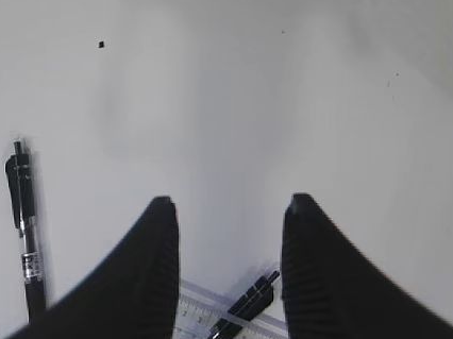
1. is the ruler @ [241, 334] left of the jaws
No
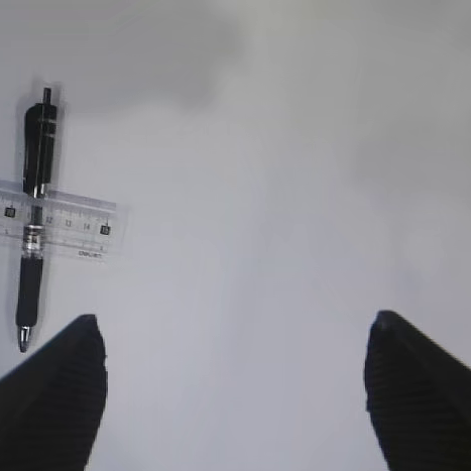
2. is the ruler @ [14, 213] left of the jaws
Yes
